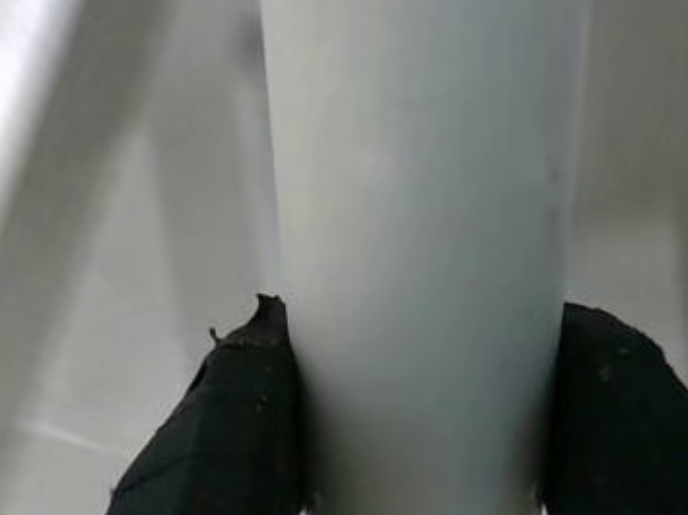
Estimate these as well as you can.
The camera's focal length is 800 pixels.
does the point near (416, 166) sit further than 40 millimetres away from the lens Answer: Yes.
Estimate the camera's range to point (599, 488). Roughly is fine. Answer in a sentence. Answer: Along the camera's viewing axis, point (599, 488) is 75 millimetres out.
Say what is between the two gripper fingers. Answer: A pale grey-white cylinder
What's the z-distance of point (568, 84) from the camera? Roughly is fine. Answer in a sentence. Answer: The camera's distance to point (568, 84) comes out to 73 millimetres.
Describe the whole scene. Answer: A smooth, pale grey-white cylinder runs from the top to the bottom of the view, between two black gripper fingers with ragged edges. Behind it is a blurry, light grey background with a pale diagonal band on the left.
how far is point (568, 84) from point (348, 206) in real life
Roughly is fine. Answer in a sentence. Answer: The direct distance between point (348, 206) and point (568, 84) works out to 23 millimetres.
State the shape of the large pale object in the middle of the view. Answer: It is a long, smooth cylinder.
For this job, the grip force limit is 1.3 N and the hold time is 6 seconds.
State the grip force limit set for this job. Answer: The grip force limit is 1.3 N.
